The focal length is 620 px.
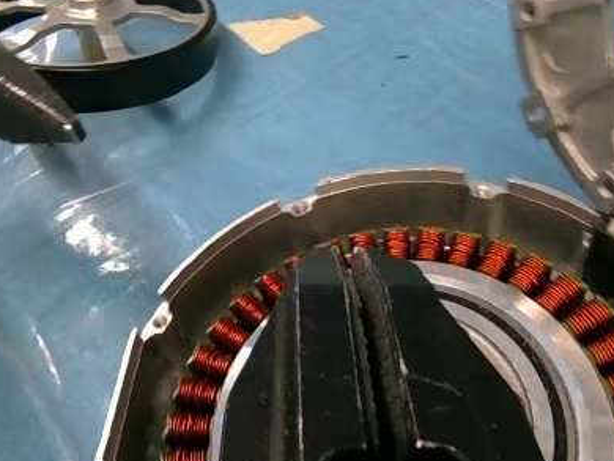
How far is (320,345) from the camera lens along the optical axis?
70 mm

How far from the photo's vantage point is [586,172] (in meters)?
0.109

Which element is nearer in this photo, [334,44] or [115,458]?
[115,458]

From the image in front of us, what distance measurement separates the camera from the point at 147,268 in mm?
166

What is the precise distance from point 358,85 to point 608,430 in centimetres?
12.6

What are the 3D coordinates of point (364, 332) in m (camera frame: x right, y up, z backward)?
(0.007, -0.012, -0.075)

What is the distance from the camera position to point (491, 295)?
117 mm

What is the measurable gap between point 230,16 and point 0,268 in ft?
0.416

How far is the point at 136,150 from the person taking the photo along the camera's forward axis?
0.198 m

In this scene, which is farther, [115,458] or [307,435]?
[115,458]

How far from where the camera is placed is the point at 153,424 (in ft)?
0.384

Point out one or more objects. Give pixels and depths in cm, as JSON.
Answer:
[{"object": "spoked rotor", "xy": [96, 30], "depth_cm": 19.2}]

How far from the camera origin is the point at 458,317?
11.6 cm

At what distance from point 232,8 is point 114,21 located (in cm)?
5.9

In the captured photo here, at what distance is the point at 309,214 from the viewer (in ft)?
0.432

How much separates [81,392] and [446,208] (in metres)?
0.094

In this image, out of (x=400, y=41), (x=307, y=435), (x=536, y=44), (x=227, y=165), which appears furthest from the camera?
(x=400, y=41)

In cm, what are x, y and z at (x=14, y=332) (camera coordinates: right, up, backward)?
(-7.7, -2.7, -16.1)
